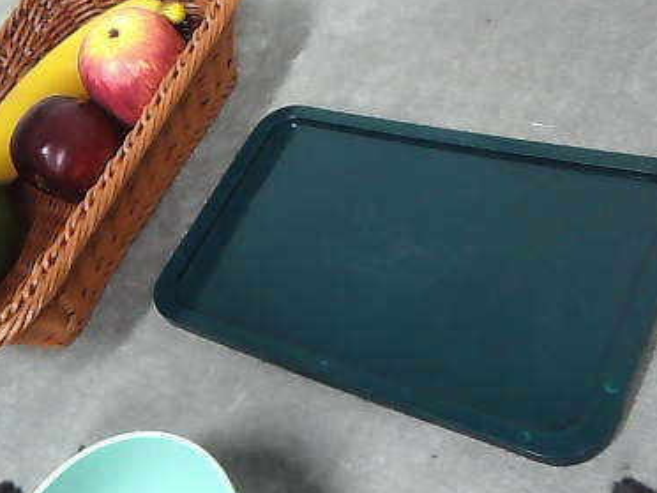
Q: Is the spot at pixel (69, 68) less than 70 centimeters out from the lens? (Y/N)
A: Y.
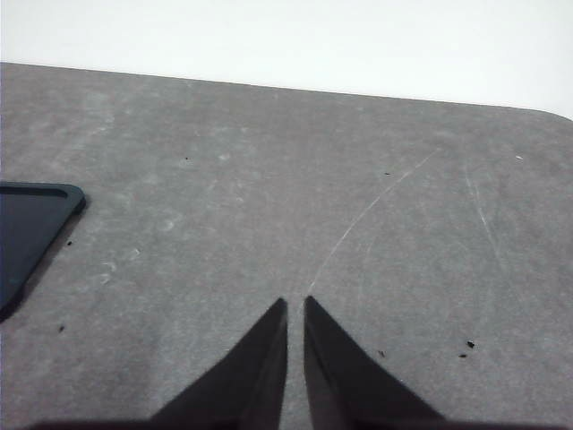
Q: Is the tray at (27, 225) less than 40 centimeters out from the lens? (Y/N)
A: Y.
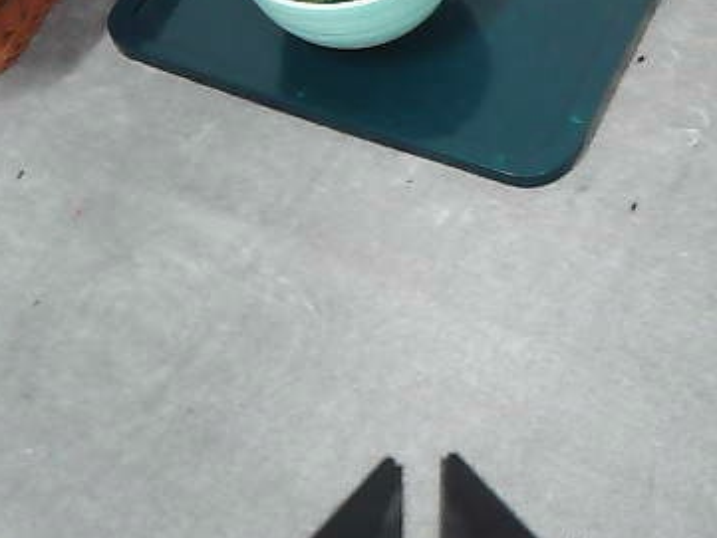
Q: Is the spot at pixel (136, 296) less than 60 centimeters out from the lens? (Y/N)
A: Y.
